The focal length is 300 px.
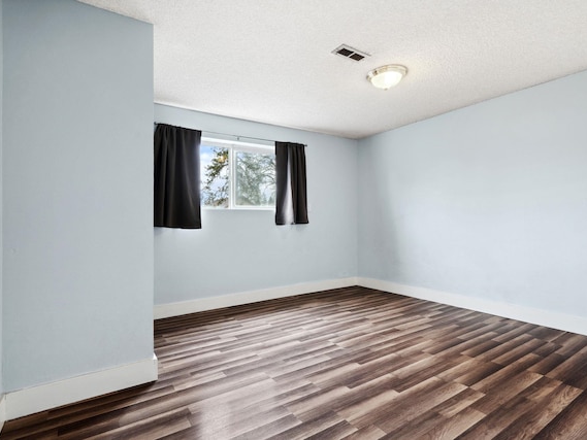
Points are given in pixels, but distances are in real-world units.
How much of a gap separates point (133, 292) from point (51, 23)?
178 centimetres

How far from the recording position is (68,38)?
1.88 metres

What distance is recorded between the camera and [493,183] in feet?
12.2

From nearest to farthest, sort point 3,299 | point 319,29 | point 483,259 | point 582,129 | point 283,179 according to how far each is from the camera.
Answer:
point 3,299 → point 319,29 → point 582,129 → point 483,259 → point 283,179

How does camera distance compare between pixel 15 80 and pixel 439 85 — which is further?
pixel 439 85

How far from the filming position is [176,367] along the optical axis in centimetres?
231

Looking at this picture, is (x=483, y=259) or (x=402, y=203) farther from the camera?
(x=402, y=203)

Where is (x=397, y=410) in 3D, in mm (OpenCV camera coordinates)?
(608, 1119, 1798)

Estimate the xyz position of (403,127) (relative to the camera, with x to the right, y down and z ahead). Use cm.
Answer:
(169, -142, 471)

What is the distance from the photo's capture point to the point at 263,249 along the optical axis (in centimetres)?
437

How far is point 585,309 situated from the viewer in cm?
304

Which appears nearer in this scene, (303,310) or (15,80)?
(15,80)

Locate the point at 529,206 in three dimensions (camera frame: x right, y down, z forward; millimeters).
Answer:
(2581, -147, 3402)

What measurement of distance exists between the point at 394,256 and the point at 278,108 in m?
2.84

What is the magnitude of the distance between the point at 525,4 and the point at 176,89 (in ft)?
9.86

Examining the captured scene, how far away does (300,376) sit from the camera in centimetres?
219

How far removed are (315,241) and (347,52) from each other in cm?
292

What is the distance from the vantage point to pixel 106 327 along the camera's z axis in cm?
195

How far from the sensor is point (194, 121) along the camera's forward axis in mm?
3815

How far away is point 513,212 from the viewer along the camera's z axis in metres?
3.53

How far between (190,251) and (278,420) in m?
2.51

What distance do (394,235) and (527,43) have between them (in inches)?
113

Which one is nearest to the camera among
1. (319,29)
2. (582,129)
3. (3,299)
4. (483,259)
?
(3,299)
